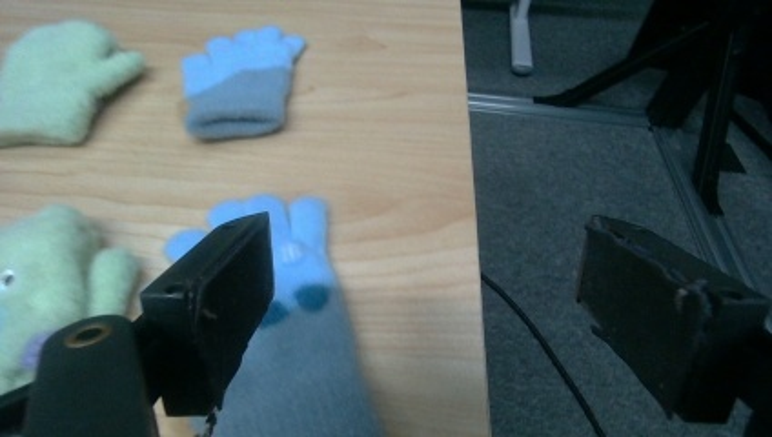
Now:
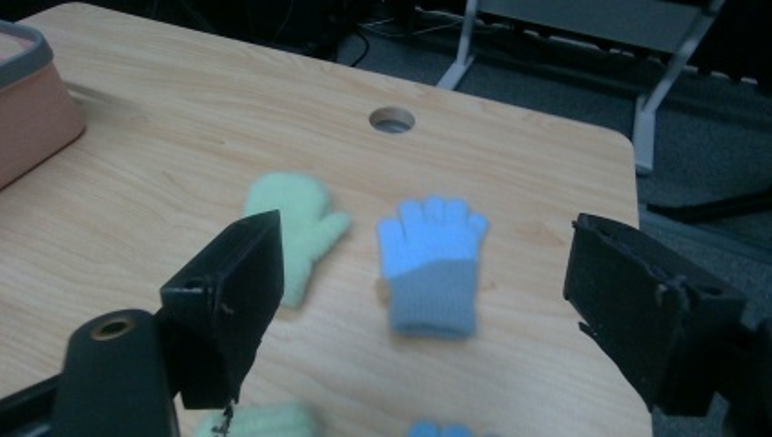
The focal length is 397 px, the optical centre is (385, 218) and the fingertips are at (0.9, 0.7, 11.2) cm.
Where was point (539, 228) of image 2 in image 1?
[362, 40]
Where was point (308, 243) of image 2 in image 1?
[86, 78]
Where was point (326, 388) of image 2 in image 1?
[118, 203]
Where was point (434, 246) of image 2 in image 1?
[241, 63]
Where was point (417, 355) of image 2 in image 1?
[224, 156]
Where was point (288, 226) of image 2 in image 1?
[59, 66]
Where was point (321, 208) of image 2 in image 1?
[102, 47]
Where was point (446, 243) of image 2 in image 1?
[255, 58]
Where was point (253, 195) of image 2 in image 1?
[15, 50]
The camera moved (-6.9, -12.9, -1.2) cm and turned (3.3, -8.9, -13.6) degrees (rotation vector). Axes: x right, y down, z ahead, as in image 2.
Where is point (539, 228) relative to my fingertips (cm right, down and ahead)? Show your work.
In image 1: (362, 40)
Lens distortion: small
Corrected for the turn = (362, 40) rotated by (-3.3, 8.9, 13.6) degrees = (462, 72)
Disparity in y = 72 − 228 = -156 px
Pixels from centre = 72 − 218 = -146 px
Depth = (focal length × move down − pixels from centre × move ahead) / disparity = (397 × (-12.9) − (-146) × (-1.2)) / (-156) = (-5121.3 − 175.2) / (-156) = -5296.5 / (-156) = 34.0 cm
Right of the camera = (x − centre x) × depth / focal length = (539 − 385) × 34.0 / 397 = 13.2 cm
Down from the camera = (y − centre y) × depth / focal length = (228 − 218) × 34.0 / 397 = 0.9 cm
Offset = (right, down, depth) − fingertips = (13.2, 0.9, 34.0) − (0.9, 0.7, 11.2) = (12.3, 0.2, 22.8) cm
Would closing now pinch that exact spot? no
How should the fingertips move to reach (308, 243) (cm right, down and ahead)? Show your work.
In image 1: (86, 78)
Lens distortion: small
Corrected for the turn = (86, 78) rotated by (-3.3, 8.9, 13.6) degrees = (210, 62)
Disparity in y = 62 − 243 = -181 px
Pixels from centre = 62 − 218 = -156 px
Depth = (focal length × move down − pixels from centre × move ahead) / disparity = (397 × (-12.9) − (-156) × (-1.2)) / (-181) = (-5121.3 − 187.2) / (-181) = -5308.5 / (-181) = 29.3 cm
Right of the camera = (x − centre x) × depth / focal length = (308 − 385) × 29.3 / 397 = -5.7 cm
Down from the camera = (y − centre y) × depth / focal length = (243 − 218) × 29.3 / 397 = 1.8 cm
Offset = (right, down, depth) − fingertips = (-5.7, 1.8, 29.3) − (0.9, 0.7, 11.2) = (-6.6, 1.1, 18.1) cm
Would closing now pinch that exact spot? no
